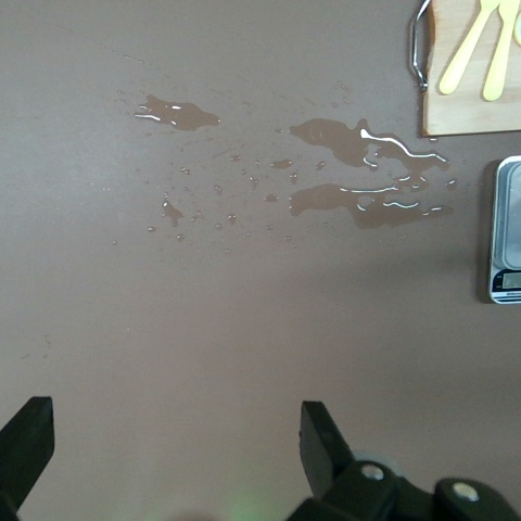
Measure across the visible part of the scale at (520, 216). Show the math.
True size ≈ 20.1 cm
Edges: (518, 156), (518, 302)
Apparent size = 302 − 156 = 146 px
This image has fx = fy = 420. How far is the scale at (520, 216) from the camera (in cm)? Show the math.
Depth = focal length × true size ÷ apparent size = 420 × 20.1 ÷ 146 = 57.8 cm
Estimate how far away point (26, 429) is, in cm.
12.9
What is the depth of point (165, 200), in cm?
59.9
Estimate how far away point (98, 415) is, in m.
0.669
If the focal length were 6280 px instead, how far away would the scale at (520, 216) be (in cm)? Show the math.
Depth = focal length × true size ÷ apparent size = 6280 × 20.1 ÷ 146 = 864.6 cm
